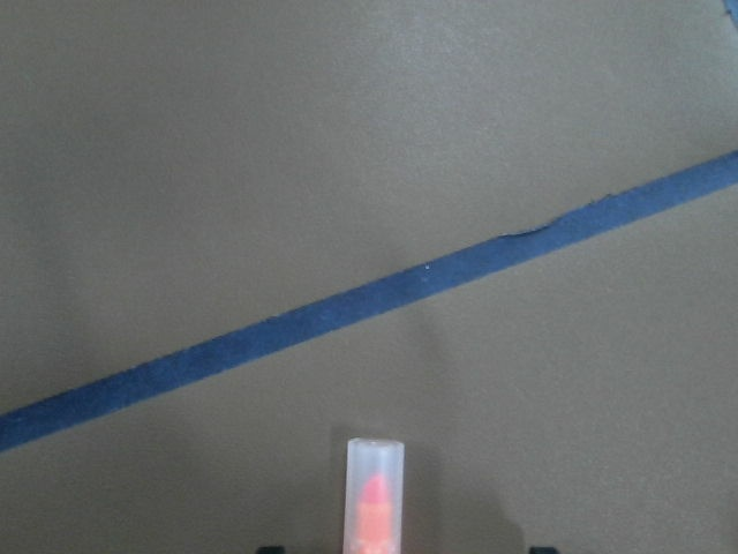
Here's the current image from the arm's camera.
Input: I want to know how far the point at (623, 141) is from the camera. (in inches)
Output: 6.8 in.
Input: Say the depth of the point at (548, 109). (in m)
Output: 0.173 m.
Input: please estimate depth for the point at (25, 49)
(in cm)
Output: 16.7 cm.
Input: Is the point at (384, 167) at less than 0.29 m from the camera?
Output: Yes.
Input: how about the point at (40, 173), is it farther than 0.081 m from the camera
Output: Yes.
